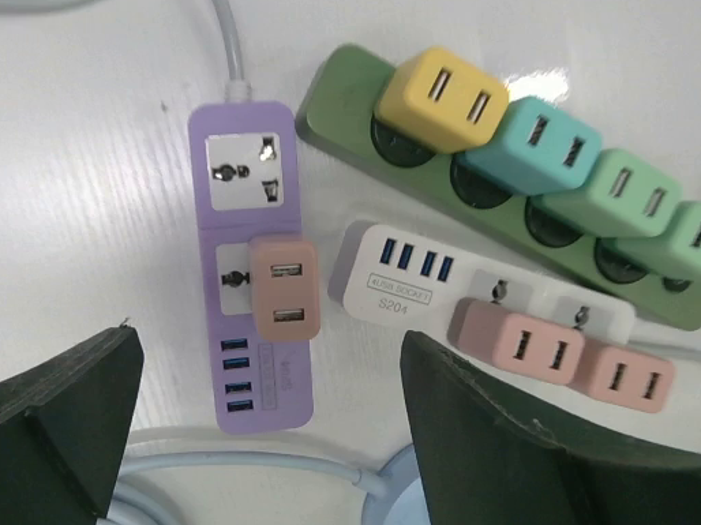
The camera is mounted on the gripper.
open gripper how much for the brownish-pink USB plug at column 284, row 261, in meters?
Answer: Just about 0.026 m.
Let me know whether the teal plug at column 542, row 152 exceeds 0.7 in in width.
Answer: yes
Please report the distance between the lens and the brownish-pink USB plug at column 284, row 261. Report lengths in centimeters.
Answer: Looks like 20.6 cm.
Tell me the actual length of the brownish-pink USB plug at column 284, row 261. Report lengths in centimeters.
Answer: About 4.2 cm, I think.
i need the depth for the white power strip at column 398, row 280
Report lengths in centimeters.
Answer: Looks like 26.0 cm.
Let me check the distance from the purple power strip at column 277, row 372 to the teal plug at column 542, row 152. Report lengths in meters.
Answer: Around 0.151 m.
